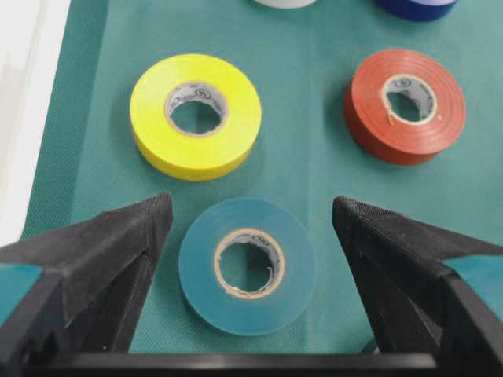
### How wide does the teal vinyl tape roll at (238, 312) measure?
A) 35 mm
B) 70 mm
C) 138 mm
B

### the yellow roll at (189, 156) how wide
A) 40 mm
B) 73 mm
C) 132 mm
B

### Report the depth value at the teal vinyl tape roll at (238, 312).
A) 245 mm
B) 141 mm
A

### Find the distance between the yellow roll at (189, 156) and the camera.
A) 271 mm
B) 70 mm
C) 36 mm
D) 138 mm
A

